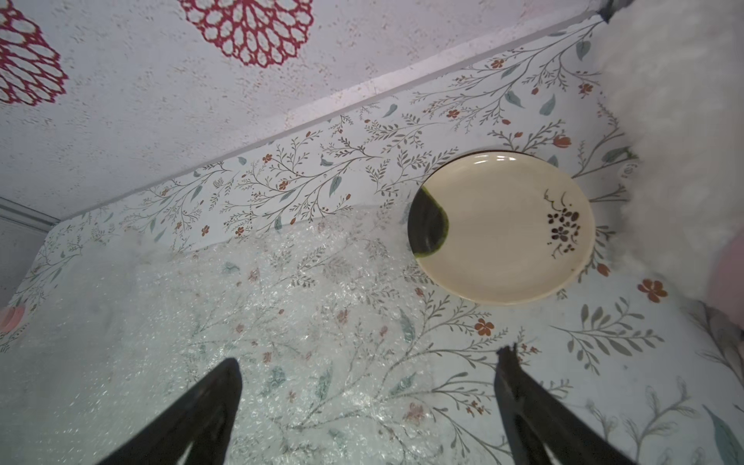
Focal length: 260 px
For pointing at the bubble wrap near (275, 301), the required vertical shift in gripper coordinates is down.
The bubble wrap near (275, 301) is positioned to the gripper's left.
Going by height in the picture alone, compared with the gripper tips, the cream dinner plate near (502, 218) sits higher.
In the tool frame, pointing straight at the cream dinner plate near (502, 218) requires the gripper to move down.
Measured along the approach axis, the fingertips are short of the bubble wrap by 18 cm.
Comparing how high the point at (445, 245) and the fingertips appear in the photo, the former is higher.
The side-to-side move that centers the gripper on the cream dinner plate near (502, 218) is 13 cm to the right.
